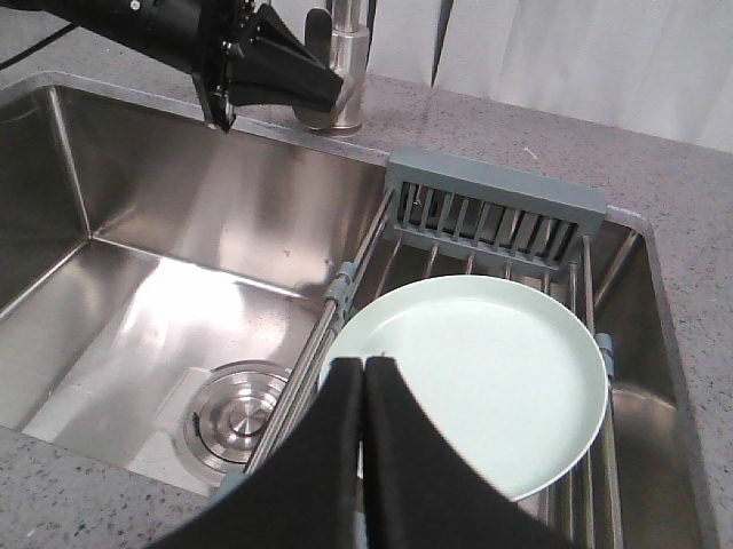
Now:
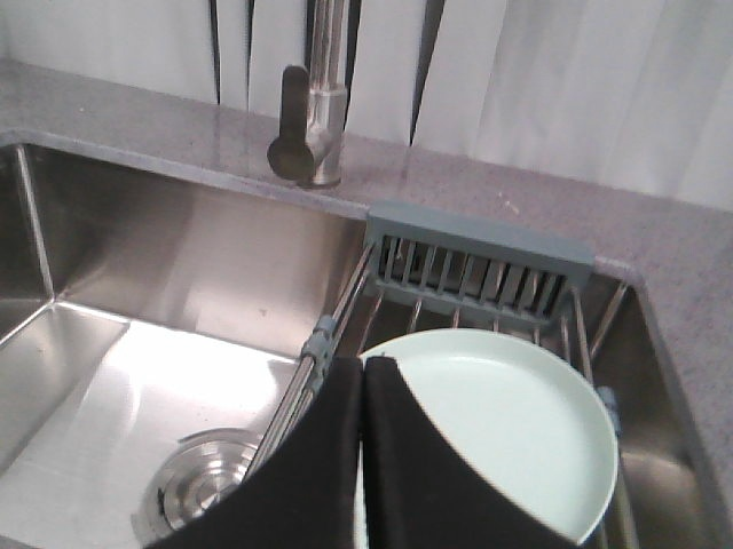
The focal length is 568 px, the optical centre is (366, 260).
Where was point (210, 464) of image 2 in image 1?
[240, 392]
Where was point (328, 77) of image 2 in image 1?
[350, 18]
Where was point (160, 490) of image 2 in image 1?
[196, 414]
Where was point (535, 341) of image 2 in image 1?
[544, 286]
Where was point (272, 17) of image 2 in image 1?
out of view
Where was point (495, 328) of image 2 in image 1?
[507, 273]
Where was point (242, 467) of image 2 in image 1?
[269, 396]
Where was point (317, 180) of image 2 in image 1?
[339, 125]
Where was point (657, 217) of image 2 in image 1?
[675, 165]
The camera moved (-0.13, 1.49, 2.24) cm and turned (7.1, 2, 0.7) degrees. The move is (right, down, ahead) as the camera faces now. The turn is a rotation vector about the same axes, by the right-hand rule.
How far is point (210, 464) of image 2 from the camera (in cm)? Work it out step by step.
Match in image 1: (240, 392)
Lens distortion: small
Corrected for the turn = (240, 392) rotated by (-7.1, -2, -0.7) degrees = (216, 472)
Shift in y = 472 - 464 = 8 px, too small to triangulate
Estimated depth ≈ 51.0 cm
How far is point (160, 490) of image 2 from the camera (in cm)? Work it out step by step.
Match in image 1: (196, 414)
Lens distortion: small
Corrected for the turn = (196, 414) rotated by (-7.1, -2, -0.7) degrees = (169, 497)
Shift in x = 169 - 160 = 9 px, too small to triangulate
Estimated depth ≈ 48.6 cm
